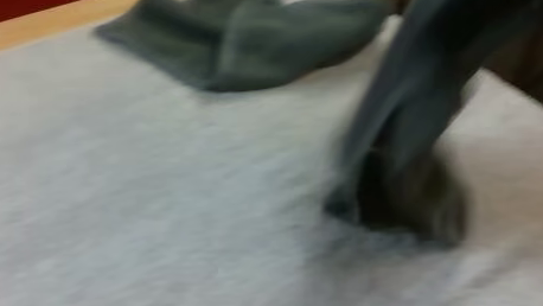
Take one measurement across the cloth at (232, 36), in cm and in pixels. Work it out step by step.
True size ≈ 24.5 cm
Opposite edges: (123, 45), (381, 25)
Apparent size = √((381 - 123)² + (45 - 25)²) = 259 px
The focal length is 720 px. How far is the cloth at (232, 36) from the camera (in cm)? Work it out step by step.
Distance = focal length × true size / apparent size = 720 × 24.5 / 259 = 68.1 cm
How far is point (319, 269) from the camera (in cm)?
50.7
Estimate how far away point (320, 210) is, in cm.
55.1
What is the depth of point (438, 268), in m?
0.523
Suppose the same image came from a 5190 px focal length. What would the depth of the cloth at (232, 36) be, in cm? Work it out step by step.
Distance = focal length × true size / apparent size = 5190 × 24.5 / 259 = 490.9 cm
